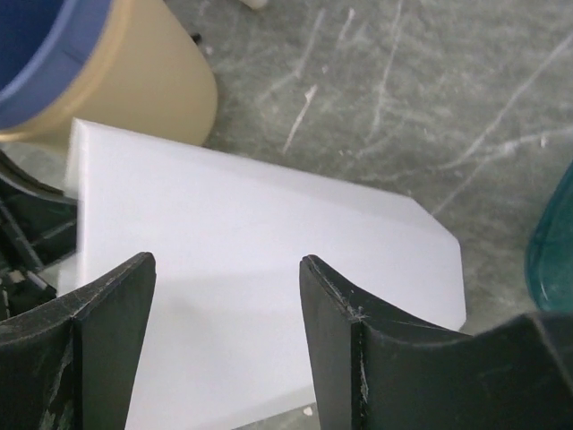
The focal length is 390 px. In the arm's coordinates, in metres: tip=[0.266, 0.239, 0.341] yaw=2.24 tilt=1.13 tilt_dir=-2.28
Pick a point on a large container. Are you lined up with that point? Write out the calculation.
Large container: pixel (47, 62)
Spot straight below the gripper: (287, 274)
Gap right in the image ~ -0.177 m
Gap up in the image ~ 0.163 m
Image right, in the arm's axes = (cos(yaw), sin(yaw)) = (cos(2.24), sin(2.24)) = (-0.620, 0.784)
Image up, in the arm's axes = (-sin(yaw), cos(yaw)) = (-0.784, -0.620)
Move = gap right * image right + gap up * image up = -0.177 * (-0.620, 0.784) + 0.163 * (-0.784, -0.620) = (-0.018, -0.240) m
Goal = tip + move = (0.266, 0.239) + (-0.018, -0.240) = (0.248, -0.001) m
Distance to move = sqrt((-0.018)**2 + (-0.240)**2) = 0.241 m
Lined up (within 0.02 m)? 0.241 >= 0.02, so no
